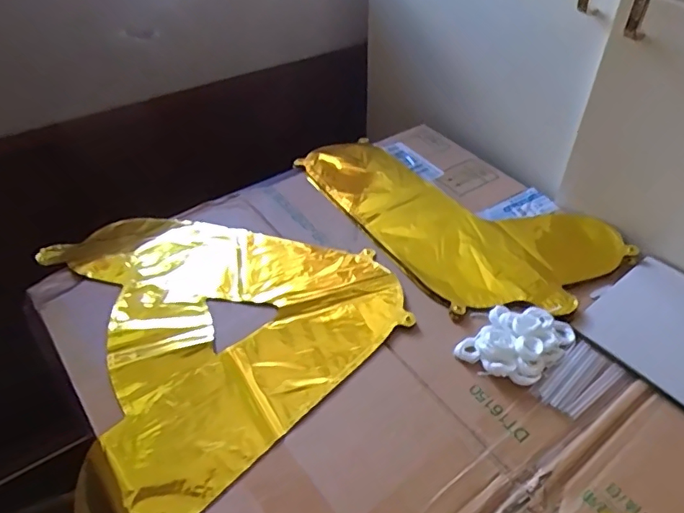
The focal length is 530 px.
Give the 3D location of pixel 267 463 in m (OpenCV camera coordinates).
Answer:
(-0.061, 0.168, 0.438)

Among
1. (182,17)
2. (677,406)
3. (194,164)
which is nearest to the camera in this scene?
(677,406)

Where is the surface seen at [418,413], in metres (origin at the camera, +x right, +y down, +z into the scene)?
(0.068, 0.139, 0.467)

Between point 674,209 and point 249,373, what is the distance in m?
0.501

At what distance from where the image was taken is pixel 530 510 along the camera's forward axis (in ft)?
1.328

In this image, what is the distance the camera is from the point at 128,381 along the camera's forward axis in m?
0.496

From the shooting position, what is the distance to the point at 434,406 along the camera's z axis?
0.472m

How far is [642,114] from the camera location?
0.560m

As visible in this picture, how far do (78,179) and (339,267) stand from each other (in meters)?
0.685

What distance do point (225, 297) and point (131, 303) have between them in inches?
3.88

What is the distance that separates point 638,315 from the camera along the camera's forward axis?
542 millimetres

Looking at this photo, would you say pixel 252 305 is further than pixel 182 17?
No

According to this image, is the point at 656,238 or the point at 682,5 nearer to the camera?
the point at 682,5

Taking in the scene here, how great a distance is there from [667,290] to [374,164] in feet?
1.303

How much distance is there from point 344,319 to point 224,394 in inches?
5.30

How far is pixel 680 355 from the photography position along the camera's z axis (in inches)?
20.05

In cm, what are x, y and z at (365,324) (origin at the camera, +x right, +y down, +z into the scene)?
(2.4, 6.8, 53.0)

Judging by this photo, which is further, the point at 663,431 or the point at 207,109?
the point at 207,109

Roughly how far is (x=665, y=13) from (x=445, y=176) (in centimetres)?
31.4

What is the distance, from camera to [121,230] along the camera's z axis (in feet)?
2.183

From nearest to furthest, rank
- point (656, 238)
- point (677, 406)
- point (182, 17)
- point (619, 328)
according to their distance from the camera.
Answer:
point (677, 406)
point (619, 328)
point (656, 238)
point (182, 17)

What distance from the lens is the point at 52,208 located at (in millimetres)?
1066

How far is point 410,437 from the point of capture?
1.479 feet
